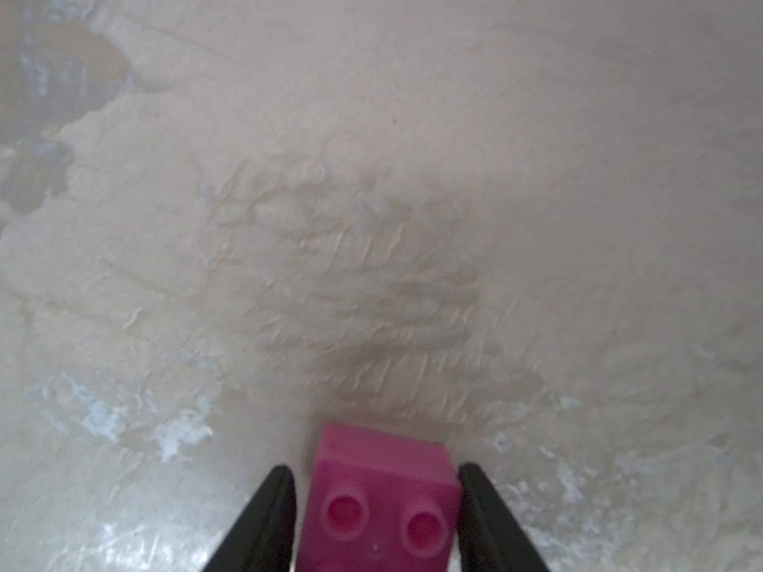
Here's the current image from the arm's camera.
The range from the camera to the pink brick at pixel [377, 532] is 3.4 inches.
